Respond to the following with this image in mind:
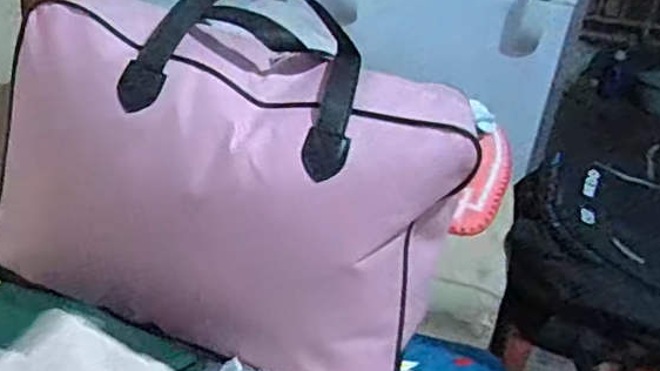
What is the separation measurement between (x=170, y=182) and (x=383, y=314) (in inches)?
9.86

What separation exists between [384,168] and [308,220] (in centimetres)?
8.6

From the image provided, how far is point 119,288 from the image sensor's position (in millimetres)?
682

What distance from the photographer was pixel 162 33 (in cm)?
69.2

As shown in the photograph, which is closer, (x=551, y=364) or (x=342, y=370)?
(x=342, y=370)

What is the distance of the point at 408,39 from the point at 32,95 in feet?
3.035

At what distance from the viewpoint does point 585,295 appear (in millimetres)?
987

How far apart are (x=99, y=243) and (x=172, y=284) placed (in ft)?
0.276

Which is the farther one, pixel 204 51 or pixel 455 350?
pixel 455 350

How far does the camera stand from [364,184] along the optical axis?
26.11 inches

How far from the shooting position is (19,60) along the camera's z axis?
0.703m

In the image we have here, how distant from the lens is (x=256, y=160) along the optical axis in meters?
0.661

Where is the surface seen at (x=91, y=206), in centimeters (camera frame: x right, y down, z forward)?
(-23.9, 2.1, 68.0)

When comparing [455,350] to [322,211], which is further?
[455,350]

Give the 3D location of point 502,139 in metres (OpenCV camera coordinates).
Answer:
(0.271, -0.075, 1.150)

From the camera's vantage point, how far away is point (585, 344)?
0.978 m

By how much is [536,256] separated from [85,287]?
620mm

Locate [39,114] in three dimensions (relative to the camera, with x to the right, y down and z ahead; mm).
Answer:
(-298, -72, 687)

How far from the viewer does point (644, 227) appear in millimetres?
1206

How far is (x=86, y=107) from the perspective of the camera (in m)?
0.675

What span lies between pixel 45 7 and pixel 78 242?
24.2 cm
